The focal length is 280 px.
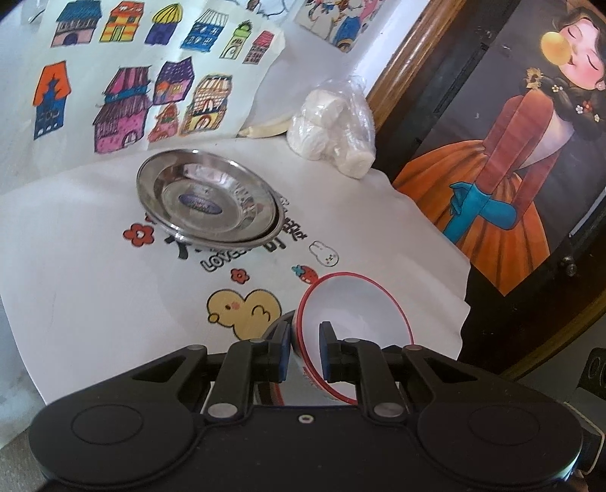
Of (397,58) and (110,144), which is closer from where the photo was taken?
(110,144)

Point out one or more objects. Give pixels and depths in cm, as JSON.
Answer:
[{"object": "red-rimmed white bowl", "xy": [353, 326], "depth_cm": 19.0}, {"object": "framed painting", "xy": [511, 158], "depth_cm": 68.2}, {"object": "white printed cloth", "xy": [94, 295], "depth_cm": 17.6}]

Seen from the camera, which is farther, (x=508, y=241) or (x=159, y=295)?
(x=508, y=241)

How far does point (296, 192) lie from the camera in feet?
1.424

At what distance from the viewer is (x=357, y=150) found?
53.8cm

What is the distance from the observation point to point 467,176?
0.787 m

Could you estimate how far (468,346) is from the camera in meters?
1.018

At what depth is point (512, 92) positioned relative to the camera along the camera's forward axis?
0.585 m

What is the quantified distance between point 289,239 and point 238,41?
0.293 metres

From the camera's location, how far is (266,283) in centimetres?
27.8

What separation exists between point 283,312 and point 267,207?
123 mm

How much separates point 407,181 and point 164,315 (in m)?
0.895

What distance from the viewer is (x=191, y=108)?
0.337m

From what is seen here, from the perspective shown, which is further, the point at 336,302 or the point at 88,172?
the point at 88,172

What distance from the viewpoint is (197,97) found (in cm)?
33.3

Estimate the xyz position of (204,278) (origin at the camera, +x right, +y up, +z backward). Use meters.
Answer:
(-0.091, -0.015, -0.245)

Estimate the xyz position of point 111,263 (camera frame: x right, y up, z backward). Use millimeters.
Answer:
(-165, -2, -201)

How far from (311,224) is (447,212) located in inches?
26.92
